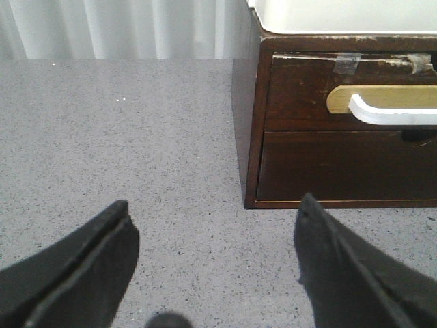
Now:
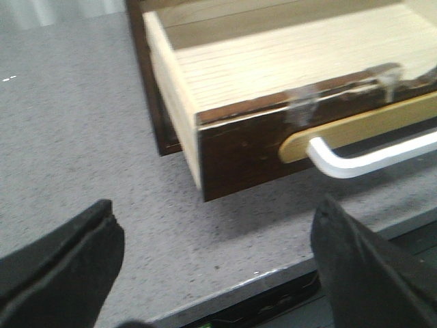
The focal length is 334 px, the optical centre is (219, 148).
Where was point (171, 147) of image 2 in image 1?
[259, 203]
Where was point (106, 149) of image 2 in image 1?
[193, 187]
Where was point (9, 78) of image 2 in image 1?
[121, 99]
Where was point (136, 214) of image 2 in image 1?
[212, 264]
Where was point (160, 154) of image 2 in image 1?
[245, 207]
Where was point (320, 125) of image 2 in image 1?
moved
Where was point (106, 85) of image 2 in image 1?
[204, 124]
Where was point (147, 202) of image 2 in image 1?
[224, 255]
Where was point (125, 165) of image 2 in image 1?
[209, 209]
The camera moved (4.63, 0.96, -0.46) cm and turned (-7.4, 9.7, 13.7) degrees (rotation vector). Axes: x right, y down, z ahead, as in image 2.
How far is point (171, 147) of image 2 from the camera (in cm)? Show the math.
Match in image 1: (259, 203)
Lens distortion: small
Corrected for the turn = (259, 203) rotated by (7.4, -9.7, -13.7) degrees = (209, 155)
Parallax in x = 209 − 171 = 38 px
Pixels from centre = 209 − 219 = -10 px
Depth = (focal length × move right − pixels from centre × move ahead) ÷ parallax = (334 × 4.63 − (-10) × (-0.46)) ÷ 38 = (1546.42 − 4.6) ÷ 38 = 1541.82 ÷ 38 = 40.6 cm
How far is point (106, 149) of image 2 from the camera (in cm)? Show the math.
Match in image 1: (193, 187)
Lens distortion: small
Corrected for the turn = (193, 187) rotated by (7.4, -9.7, -13.7) degrees = (141, 156)
Parallax in x = 141 − 106 = 35 px
Pixels from centre = 141 − 219 = -78 px
Depth = (focal length × move right − pixels from centre × move ahead) ÷ parallax = (334 × 4.63 − (-78) × (-0.46)) ÷ 35 = (1546.42 − 35.88) ÷ 35 = 1510.54 ÷ 35 = 43.2 cm
